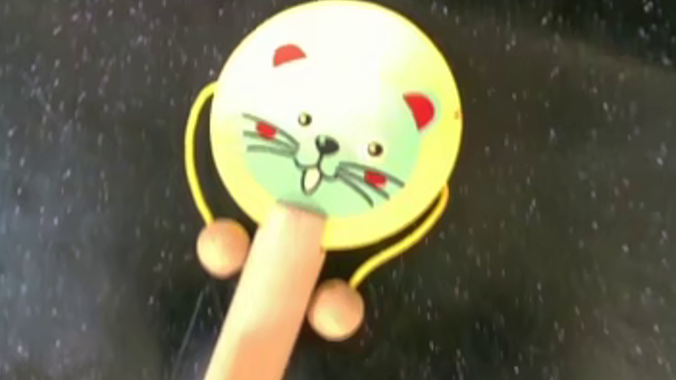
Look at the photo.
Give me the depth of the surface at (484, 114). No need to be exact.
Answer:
136 mm.
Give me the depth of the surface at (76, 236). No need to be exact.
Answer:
138 mm.
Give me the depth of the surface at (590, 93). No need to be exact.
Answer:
135 mm.
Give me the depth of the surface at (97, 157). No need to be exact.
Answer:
137 mm.
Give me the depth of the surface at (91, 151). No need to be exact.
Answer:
138 mm.
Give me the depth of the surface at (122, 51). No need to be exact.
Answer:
137 mm.
